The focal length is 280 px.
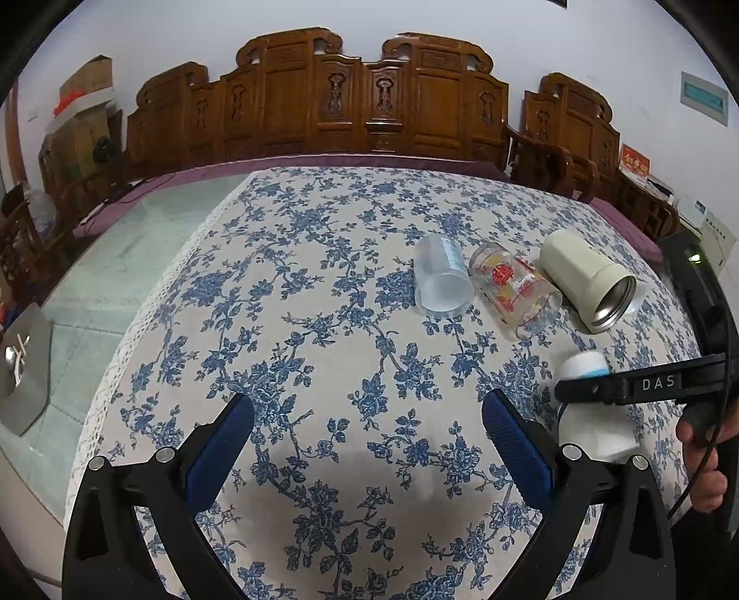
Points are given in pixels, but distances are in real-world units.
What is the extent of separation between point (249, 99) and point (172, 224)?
1.031m

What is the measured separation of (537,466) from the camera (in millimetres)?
66

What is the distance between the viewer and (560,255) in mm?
302

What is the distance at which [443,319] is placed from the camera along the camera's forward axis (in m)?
0.286

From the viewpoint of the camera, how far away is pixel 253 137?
1099mm

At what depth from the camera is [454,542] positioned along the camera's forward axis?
0.459ft

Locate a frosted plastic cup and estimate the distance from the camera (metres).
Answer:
(441, 281), 0.260 metres

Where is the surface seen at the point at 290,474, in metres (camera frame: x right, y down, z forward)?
(-0.056, 0.115, 0.174)

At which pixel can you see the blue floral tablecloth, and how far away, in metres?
(324, 323), 0.276 metres

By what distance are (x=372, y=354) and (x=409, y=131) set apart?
122.3cm

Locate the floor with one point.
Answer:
(116,258)

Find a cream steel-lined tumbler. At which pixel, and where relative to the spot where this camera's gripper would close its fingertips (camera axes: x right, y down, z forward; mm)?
(587, 281), offset (253, -72, 126)

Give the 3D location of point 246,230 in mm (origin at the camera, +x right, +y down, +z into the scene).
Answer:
(-194, -132, 406)

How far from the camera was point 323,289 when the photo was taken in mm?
312

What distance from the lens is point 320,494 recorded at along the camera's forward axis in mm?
166

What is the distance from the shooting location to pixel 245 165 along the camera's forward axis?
1059mm

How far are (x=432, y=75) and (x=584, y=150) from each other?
0.917 m

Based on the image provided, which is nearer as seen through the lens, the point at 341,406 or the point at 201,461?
the point at 201,461

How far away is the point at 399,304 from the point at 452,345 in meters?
0.071

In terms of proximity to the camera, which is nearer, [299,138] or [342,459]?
[342,459]
